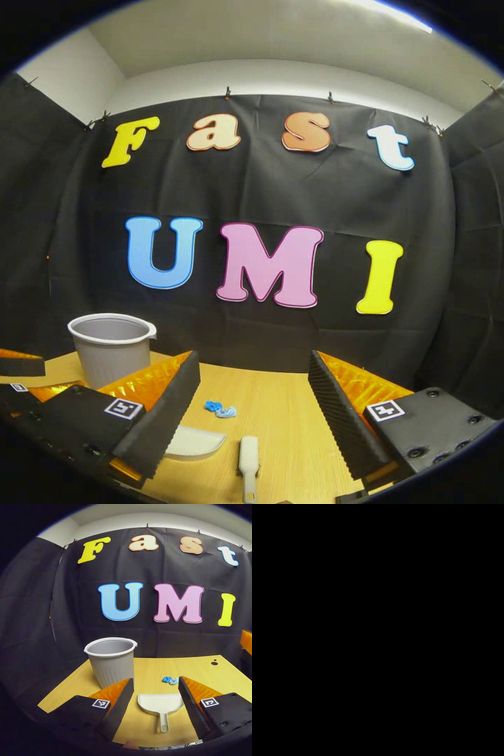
- Can you tell how far the grey garbage bin @ (x=110, y=660) is from the camera?
- 403 mm
- what depth is point (x=146, y=701) at
- 362 mm
- How far does the camera sit from point (x=111, y=589)?
- 712 mm
- Now find how far the grey garbage bin @ (x=110, y=660) is from the white dustpan @ (x=161, y=705).
- 280 mm
- I need to know: is point (x=85, y=684) nearer the camera than the white dustpan @ (x=161, y=705) is?
- nope
- Where along the depth axis is the wooden desktop @ (x=153, y=668), counting from the camera?
- 632 mm
